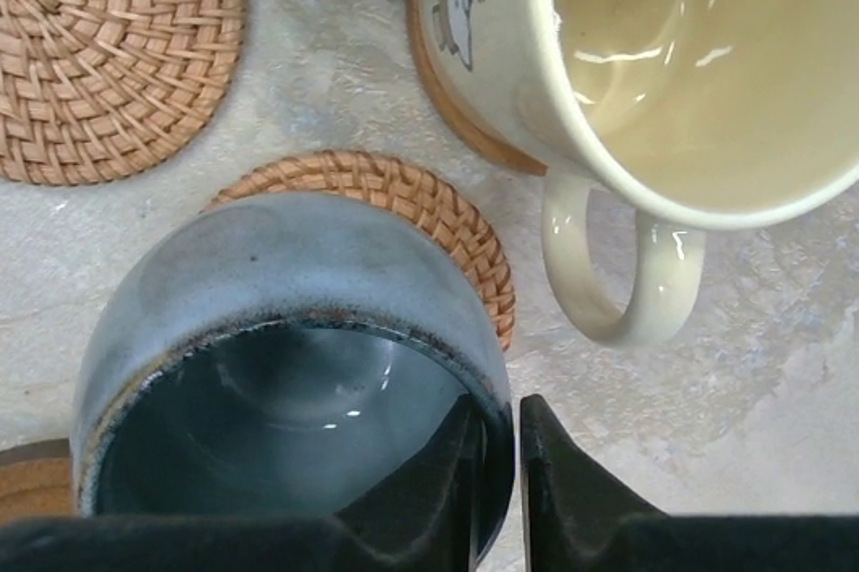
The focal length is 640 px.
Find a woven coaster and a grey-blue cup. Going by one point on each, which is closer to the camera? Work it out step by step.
Woven coaster: at (109, 39), depth ≈ 15.4 cm
Grey-blue cup: at (286, 350), depth ≈ 18.6 cm
Comparison: 15.4 < 18.6
Closer to the camera: woven coaster
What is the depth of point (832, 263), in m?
0.255
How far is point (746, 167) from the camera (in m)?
0.126
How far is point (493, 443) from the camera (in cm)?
13.1
